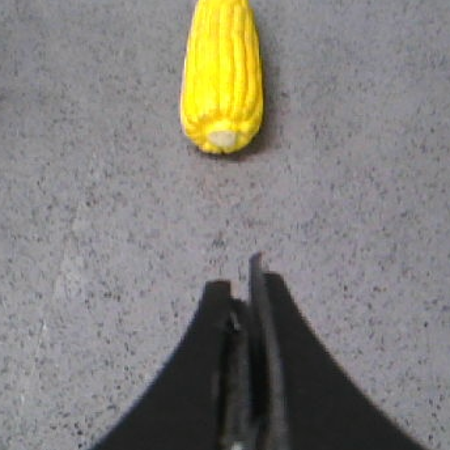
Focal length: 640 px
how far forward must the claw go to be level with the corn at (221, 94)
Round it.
Close to 27 centimeters.
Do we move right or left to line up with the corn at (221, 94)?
From what I can see, left.
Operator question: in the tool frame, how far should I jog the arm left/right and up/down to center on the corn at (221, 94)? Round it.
Shift 1 centimeter left and 3 centimeters down.
